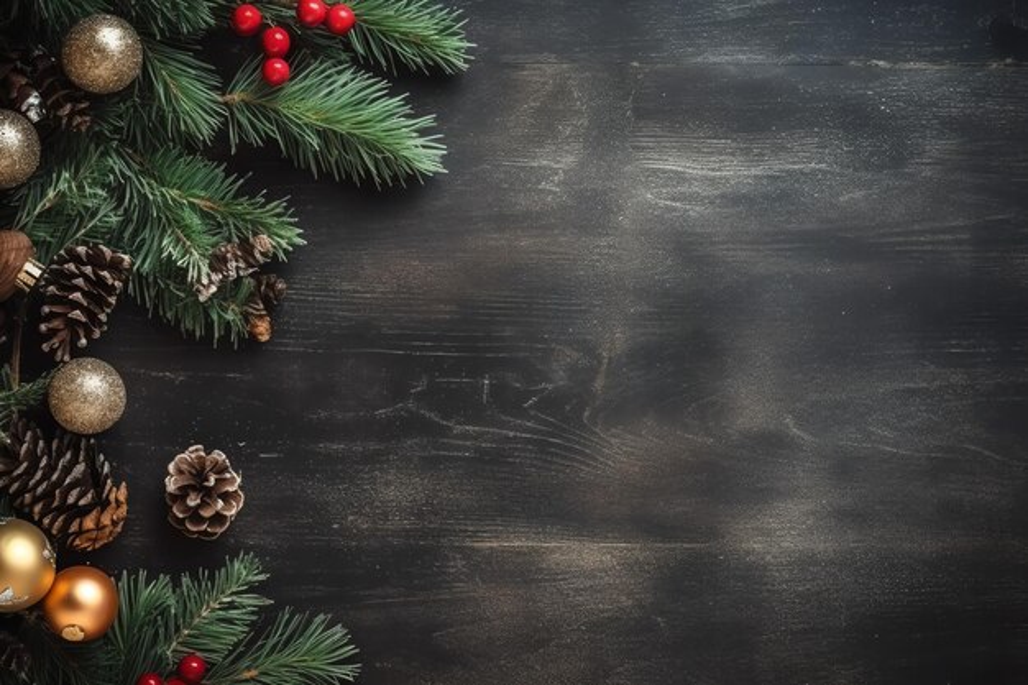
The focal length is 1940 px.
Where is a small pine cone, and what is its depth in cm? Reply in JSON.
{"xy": [81, 296], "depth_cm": 98.4}
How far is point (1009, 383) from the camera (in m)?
1.068
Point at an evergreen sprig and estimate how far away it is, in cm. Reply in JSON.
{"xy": [334, 124], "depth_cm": 100.6}
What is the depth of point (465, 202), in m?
1.053
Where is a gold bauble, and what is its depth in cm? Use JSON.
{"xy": [102, 55], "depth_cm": 95.7}
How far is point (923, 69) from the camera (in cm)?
105.9
